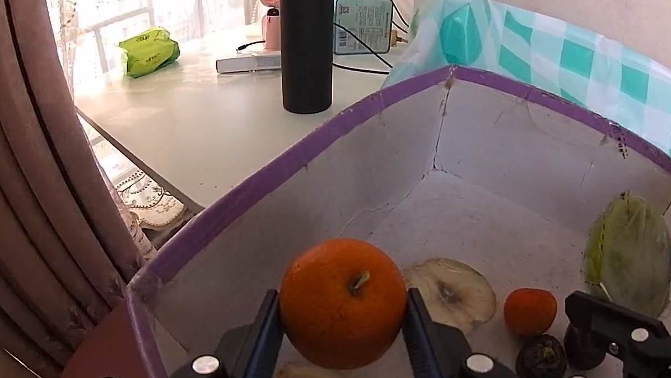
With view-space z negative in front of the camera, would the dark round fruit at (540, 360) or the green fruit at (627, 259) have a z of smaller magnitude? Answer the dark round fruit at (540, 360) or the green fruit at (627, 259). the green fruit
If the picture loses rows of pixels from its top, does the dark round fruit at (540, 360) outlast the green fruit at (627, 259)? yes
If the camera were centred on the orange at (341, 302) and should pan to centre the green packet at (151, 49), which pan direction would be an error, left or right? right
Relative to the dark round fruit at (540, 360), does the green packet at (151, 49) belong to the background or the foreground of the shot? the background
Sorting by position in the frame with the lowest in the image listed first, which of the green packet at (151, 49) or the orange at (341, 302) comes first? the orange
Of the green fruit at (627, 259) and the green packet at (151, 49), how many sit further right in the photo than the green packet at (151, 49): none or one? one
